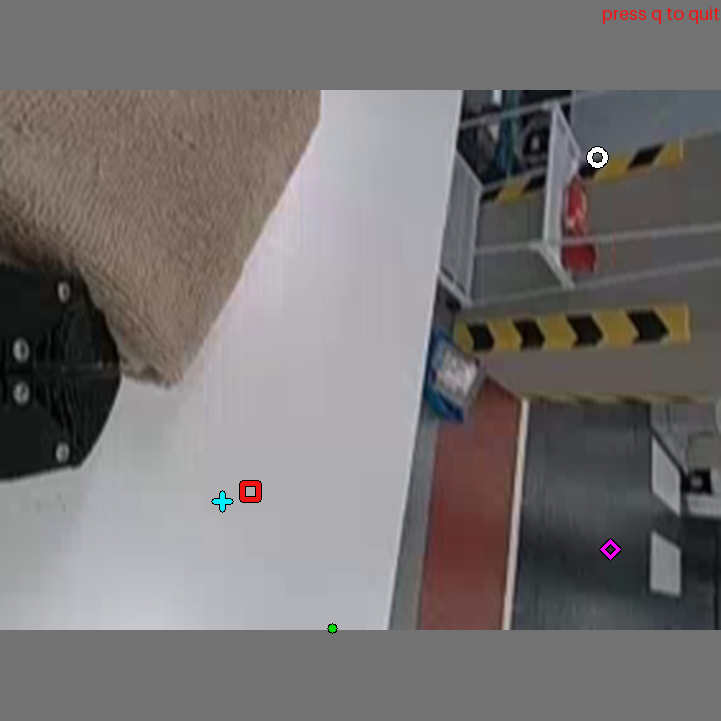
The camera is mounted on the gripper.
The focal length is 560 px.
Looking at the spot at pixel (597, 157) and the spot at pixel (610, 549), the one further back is the spot at pixel (610, 549).
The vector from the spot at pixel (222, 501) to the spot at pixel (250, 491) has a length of 1.9 cm.
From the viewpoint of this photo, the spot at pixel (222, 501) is 25.4 cm away.
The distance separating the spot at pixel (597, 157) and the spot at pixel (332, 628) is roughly 227.6 cm.
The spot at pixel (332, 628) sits 31.7 cm from the camera.
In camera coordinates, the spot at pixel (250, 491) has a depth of 27.0 cm.
